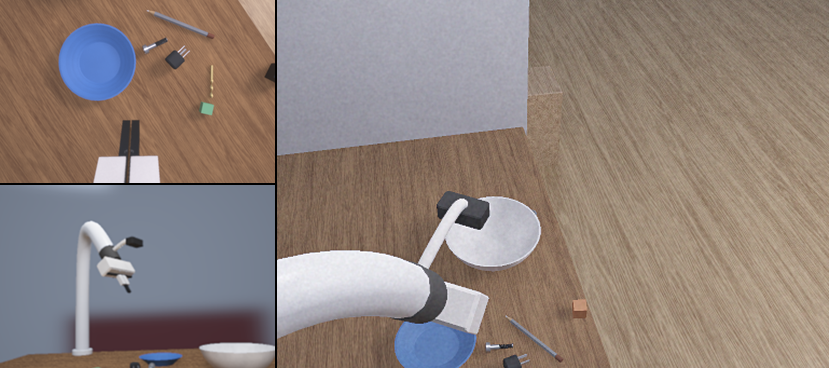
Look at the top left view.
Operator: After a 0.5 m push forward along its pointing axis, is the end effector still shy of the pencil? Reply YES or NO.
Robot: NO.
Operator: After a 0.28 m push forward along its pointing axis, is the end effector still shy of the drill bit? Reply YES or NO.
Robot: NO.
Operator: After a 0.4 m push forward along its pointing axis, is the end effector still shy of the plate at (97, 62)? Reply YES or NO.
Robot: NO.
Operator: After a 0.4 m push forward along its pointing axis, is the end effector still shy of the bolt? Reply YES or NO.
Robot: NO.
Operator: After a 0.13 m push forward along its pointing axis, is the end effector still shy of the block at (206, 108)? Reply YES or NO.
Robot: YES.
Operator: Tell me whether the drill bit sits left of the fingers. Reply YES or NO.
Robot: NO.
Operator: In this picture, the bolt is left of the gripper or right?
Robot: Right.
